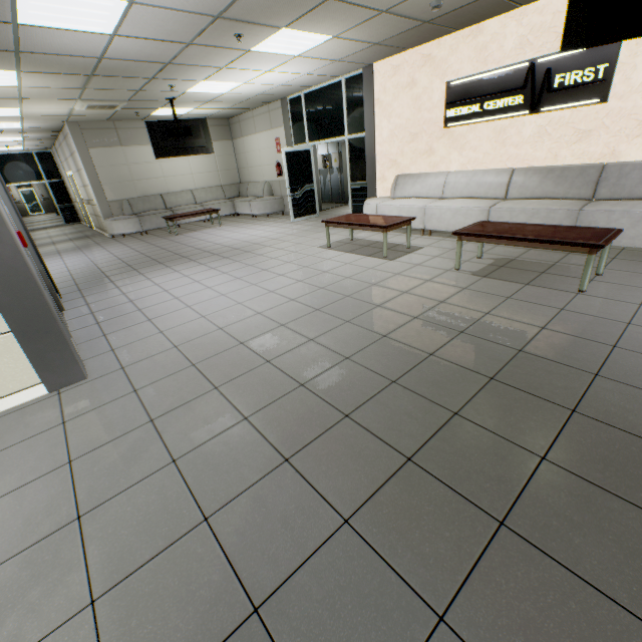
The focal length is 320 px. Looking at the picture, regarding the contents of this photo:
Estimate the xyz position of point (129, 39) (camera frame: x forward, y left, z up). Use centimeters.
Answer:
(436, 260, 382)

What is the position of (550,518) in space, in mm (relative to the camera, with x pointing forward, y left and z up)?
(1461, -1043, -897)

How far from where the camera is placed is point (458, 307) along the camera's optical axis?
3.45m

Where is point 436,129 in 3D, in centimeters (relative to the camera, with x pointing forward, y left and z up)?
(638, -230, 380)

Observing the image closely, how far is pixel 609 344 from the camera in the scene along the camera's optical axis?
2586mm

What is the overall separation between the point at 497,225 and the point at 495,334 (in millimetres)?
2196

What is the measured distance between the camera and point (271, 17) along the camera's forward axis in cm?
419

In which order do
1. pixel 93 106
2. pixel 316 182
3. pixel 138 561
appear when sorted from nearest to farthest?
pixel 138 561
pixel 93 106
pixel 316 182

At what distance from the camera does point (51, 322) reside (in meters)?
2.65

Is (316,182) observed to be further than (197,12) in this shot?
Yes

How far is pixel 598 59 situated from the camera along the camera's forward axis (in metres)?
4.38

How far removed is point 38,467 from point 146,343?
5.15 ft

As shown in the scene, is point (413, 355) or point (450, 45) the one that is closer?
point (413, 355)

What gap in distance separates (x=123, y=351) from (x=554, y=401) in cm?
379

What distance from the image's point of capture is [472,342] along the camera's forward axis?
9.24 ft

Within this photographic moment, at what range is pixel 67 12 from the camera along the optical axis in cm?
352

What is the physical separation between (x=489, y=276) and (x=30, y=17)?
608 centimetres

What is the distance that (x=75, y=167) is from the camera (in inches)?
435

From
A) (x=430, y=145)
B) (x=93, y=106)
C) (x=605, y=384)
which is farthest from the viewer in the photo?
(x=93, y=106)

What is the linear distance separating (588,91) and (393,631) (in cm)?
658

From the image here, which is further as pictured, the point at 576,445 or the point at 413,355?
the point at 413,355

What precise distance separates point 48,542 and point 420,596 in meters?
1.78

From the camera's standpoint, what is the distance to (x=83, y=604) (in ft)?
4.42
